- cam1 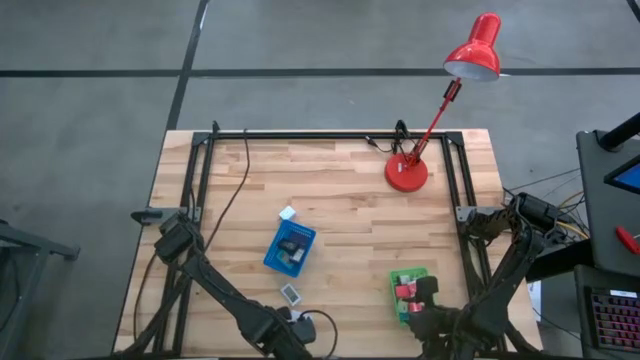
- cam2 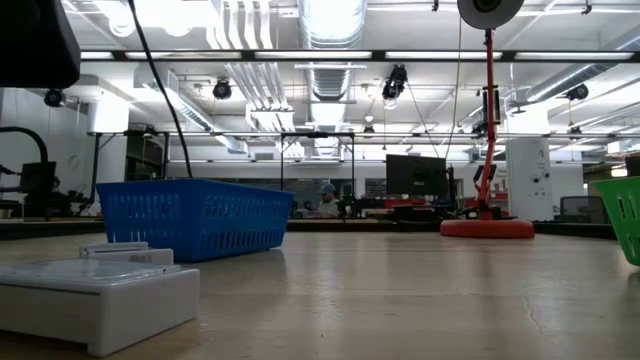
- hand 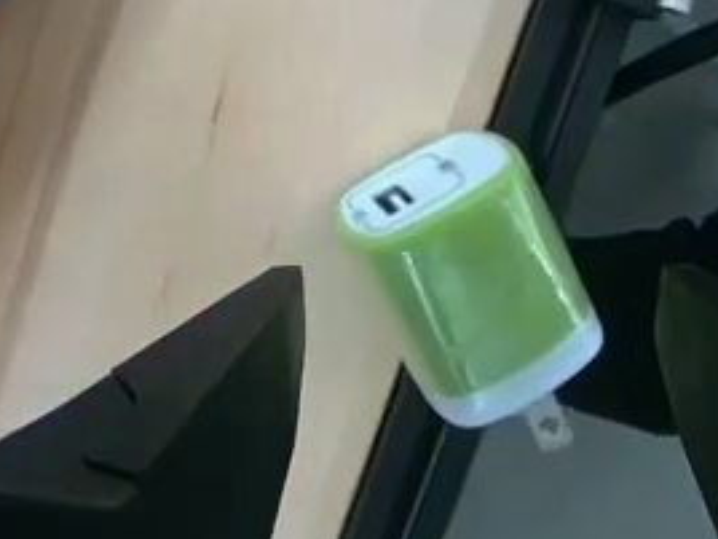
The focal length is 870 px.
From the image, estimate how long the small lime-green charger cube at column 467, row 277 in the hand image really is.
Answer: The span of the small lime-green charger cube at column 467, row 277 in the hand image along its longest direction is 4.2 cm.
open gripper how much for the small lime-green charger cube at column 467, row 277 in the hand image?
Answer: The estimated width of the small lime-green charger cube at column 467, row 277 in the hand image is 2.7 cm.
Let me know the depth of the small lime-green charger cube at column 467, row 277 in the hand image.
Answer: The camera is separated from the small lime-green charger cube at column 467, row 277 in the hand image by 12.2 cm.
